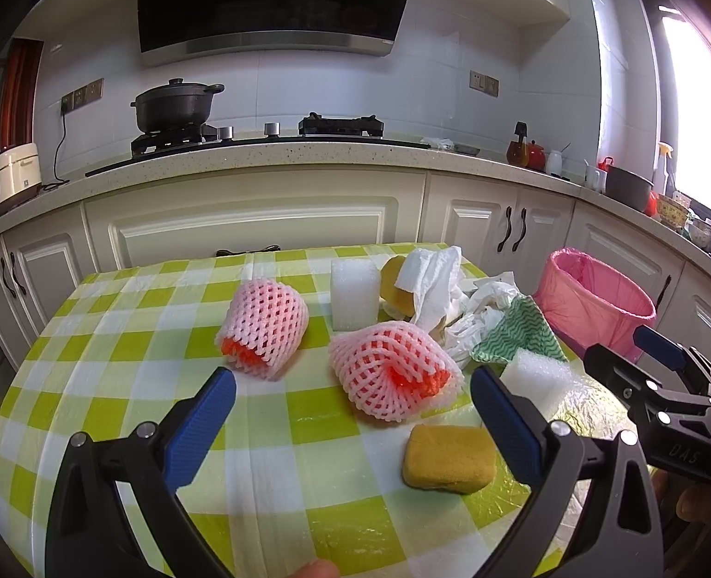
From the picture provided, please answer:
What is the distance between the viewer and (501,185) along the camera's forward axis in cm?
60.8

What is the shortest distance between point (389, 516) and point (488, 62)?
5.060ft

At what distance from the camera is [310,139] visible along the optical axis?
0.48 m

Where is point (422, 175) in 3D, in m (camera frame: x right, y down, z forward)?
(0.138, -0.235, 0.547)

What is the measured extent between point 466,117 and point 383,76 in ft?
1.37

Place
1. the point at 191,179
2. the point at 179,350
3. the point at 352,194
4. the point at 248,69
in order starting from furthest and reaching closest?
the point at 248,69
the point at 352,194
the point at 191,179
the point at 179,350

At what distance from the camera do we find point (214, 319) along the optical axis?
1.088ft

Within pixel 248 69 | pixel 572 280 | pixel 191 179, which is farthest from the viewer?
pixel 248 69

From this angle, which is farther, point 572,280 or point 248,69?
point 248,69

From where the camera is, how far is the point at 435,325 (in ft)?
0.85

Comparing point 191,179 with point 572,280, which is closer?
point 572,280

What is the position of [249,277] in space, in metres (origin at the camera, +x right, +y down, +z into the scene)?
(-0.167, -0.018, 0.429)

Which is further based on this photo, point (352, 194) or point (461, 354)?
point (352, 194)

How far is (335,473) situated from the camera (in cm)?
18.1

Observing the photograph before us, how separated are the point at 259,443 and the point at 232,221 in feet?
1.38

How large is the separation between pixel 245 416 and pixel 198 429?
161 millimetres

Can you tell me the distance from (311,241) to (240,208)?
15.6cm

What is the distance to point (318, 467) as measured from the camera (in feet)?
0.61

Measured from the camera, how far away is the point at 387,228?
596 millimetres

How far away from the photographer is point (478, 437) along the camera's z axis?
17.9cm

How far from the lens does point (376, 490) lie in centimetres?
17.0

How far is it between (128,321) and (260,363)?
0.24 meters

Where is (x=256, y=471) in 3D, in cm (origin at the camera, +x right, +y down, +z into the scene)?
(-7.5, 13.9, 17.5)
